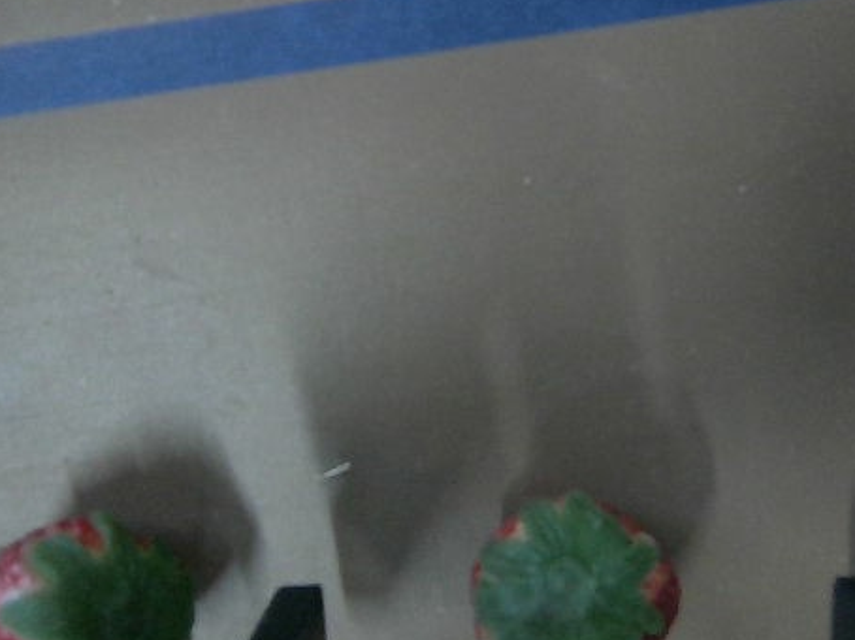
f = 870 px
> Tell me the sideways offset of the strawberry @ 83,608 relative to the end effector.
7.3 centimeters to the left
